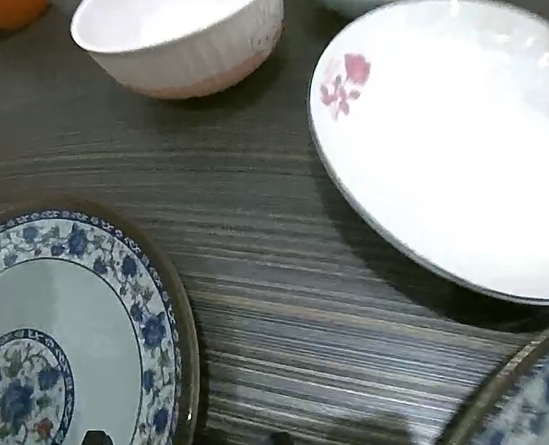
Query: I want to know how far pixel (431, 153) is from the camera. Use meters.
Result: 0.192 meters
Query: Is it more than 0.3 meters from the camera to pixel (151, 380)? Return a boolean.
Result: false
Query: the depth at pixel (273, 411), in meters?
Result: 0.156 meters
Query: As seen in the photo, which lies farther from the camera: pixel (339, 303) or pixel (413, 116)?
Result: pixel (413, 116)
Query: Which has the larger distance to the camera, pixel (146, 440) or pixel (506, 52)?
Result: pixel (506, 52)
